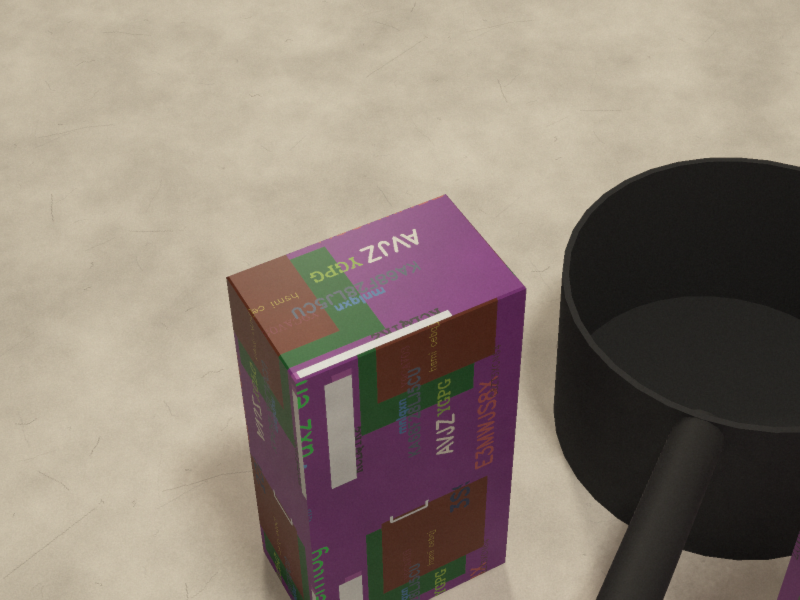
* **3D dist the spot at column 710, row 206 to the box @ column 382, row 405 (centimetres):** 26.3
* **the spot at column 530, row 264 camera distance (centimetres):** 78.1
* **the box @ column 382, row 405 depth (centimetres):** 52.4
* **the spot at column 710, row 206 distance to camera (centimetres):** 71.4
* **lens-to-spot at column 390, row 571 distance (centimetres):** 60.3
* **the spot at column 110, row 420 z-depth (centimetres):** 70.9
